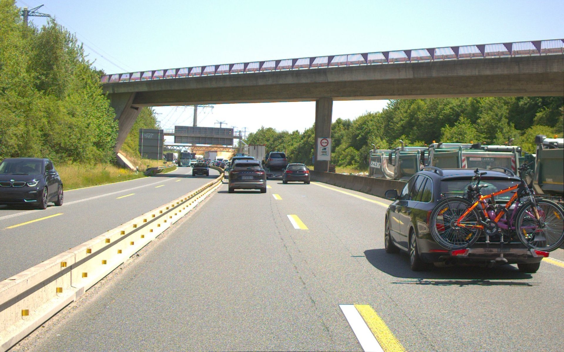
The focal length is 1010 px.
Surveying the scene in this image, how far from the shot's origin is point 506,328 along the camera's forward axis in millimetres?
9318

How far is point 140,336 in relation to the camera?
28.9 feet

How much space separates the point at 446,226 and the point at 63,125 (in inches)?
2137

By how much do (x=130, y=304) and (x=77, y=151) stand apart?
64227 mm

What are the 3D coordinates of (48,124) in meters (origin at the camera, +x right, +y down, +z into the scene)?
(-12.73, -2.59, 55.21)

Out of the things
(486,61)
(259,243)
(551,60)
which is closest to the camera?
(259,243)

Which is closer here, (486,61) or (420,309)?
(420,309)

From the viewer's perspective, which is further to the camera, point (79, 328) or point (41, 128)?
point (41, 128)

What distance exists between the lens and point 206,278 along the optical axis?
42.5 ft

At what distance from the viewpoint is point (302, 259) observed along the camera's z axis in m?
15.6

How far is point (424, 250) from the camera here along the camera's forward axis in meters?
13.8

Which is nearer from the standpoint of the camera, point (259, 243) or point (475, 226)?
point (475, 226)

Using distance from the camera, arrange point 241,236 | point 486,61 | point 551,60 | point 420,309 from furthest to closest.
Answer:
point 486,61 → point 551,60 → point 241,236 → point 420,309

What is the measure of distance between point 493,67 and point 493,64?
22 centimetres

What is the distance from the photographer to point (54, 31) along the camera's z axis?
69.0 meters

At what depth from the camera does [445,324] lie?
942cm

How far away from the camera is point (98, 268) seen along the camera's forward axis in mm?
12098

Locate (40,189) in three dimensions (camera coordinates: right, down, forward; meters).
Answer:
(-7.40, 0.51, 31.10)

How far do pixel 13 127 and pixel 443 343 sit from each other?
4396 centimetres

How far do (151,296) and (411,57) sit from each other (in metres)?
67.2

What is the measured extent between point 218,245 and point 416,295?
680 centimetres

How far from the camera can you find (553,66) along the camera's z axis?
65753mm

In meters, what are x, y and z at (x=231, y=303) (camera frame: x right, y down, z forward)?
(-0.53, 1.39, 10.76)
